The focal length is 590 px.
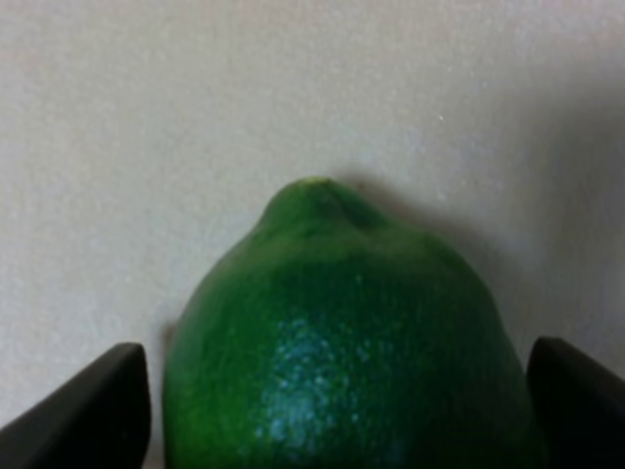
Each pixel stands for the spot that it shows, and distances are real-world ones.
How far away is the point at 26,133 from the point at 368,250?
7.5cm

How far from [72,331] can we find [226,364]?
2.27 inches

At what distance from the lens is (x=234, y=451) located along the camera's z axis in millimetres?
73

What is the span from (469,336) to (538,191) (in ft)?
0.167

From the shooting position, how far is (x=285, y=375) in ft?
0.238

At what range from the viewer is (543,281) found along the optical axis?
0.395 ft

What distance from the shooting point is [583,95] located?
117mm

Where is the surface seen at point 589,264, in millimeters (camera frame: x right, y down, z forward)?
(56, 7, 120)

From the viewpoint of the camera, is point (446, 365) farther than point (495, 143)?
No

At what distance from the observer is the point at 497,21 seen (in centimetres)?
11.5

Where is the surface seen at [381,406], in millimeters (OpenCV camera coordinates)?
(8, 21, 71)

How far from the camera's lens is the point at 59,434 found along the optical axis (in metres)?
0.077

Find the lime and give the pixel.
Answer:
(347,342)

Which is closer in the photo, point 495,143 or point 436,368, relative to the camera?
point 436,368

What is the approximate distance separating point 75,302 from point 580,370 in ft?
0.305

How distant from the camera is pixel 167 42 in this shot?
0.376 ft

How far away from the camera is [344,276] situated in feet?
0.250
